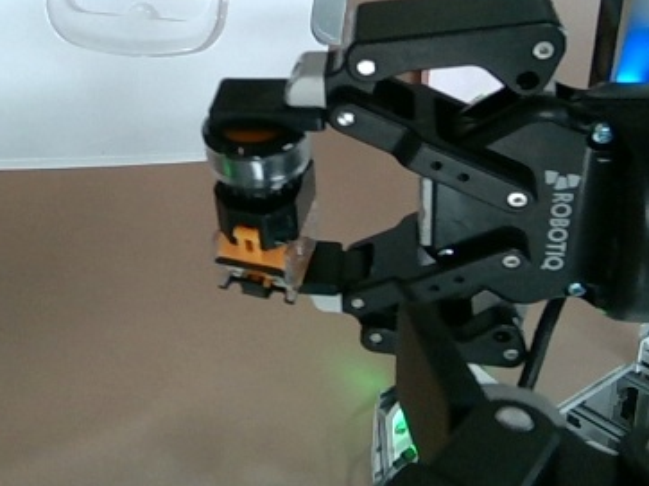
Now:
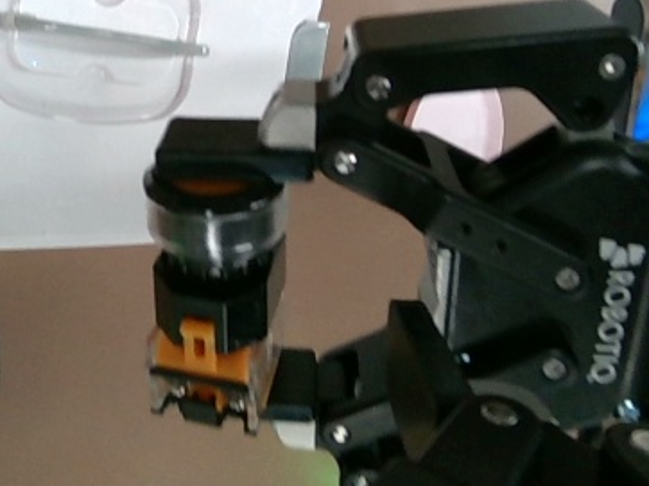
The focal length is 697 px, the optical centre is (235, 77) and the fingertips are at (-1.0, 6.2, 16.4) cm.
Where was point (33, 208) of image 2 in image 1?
[96, 131]
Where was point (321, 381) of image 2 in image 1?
[346, 265]
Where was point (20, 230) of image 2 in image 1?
[87, 149]
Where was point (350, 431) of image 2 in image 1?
[366, 301]
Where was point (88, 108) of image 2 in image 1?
[138, 43]
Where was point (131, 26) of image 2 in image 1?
out of view
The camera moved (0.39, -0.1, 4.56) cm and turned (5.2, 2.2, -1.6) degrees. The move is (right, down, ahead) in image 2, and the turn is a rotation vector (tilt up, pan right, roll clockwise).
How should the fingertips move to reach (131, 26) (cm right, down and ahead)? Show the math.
In image 1: out of view, so can't triangulate
Estimated depth ≈ 39.0 cm
Right of the camera = (x - centre x) * depth / focal length = (131 - 235) * 39.0 / 697 = -5.8 cm
Down from the camera = (y - centre y) * depth / focal length = (26 - 77) * 39.0 / 697 = -2.9 cm
From the fingertips = (right, down, depth) - fingertips = (-5.8, -2.9, 39.0) - (-1.0, 6.2, 16.4) = (-4.8, -9.1, 22.6) cm
Between the fingers? no
